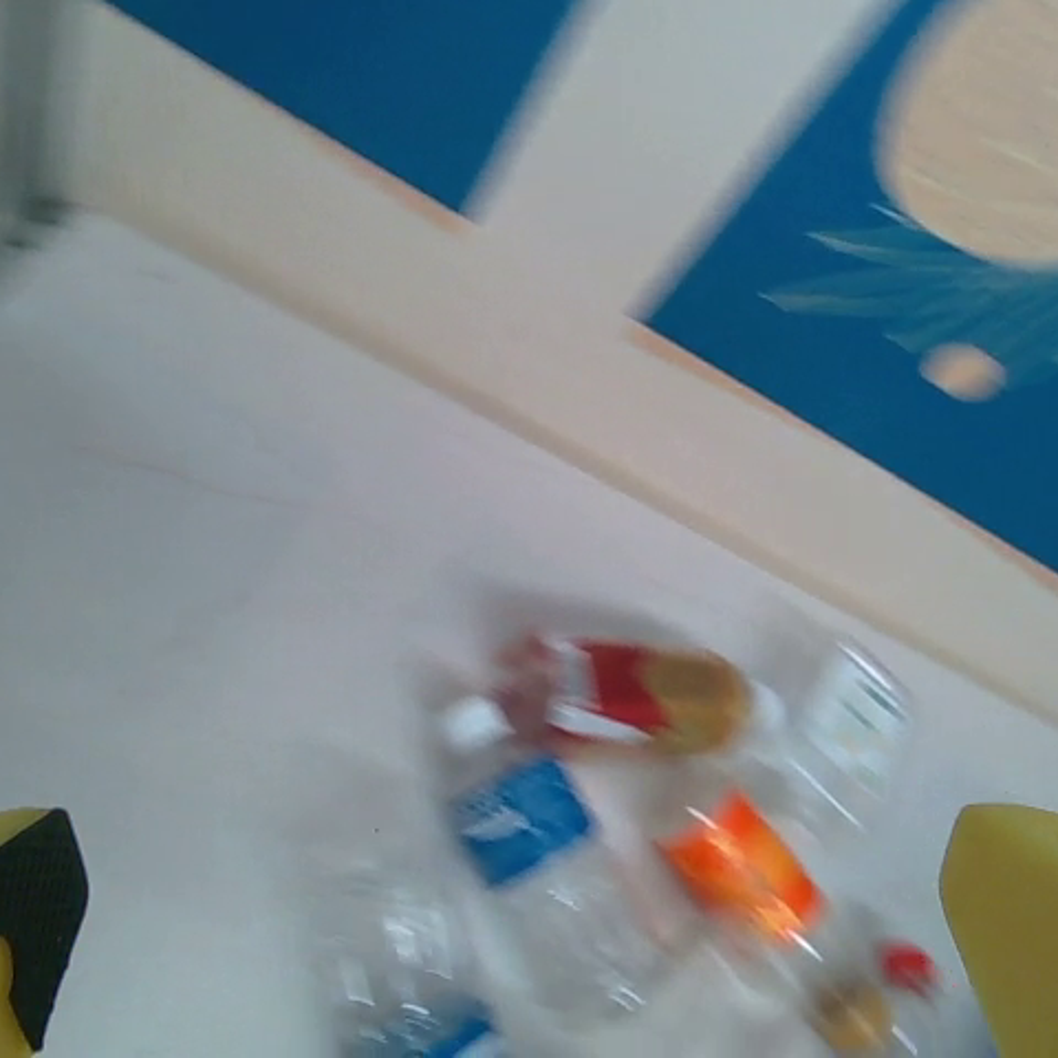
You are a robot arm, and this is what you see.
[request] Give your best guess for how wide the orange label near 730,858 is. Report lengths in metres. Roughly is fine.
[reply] Roughly 0.07 m.
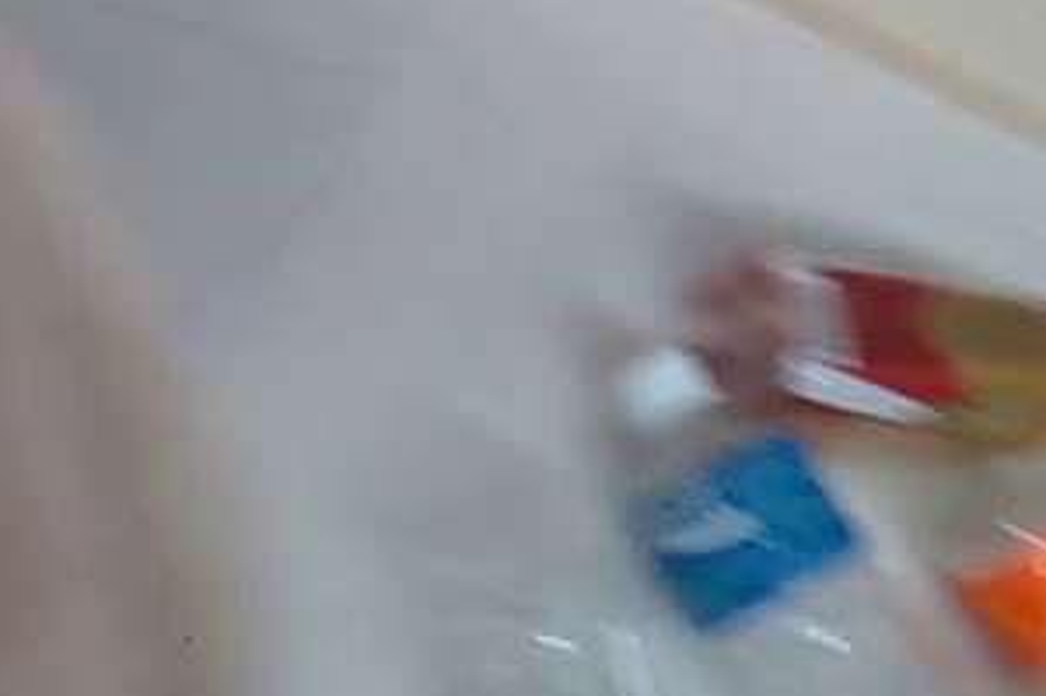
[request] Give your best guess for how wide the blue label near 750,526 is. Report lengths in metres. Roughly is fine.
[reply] Roughly 0.06 m.
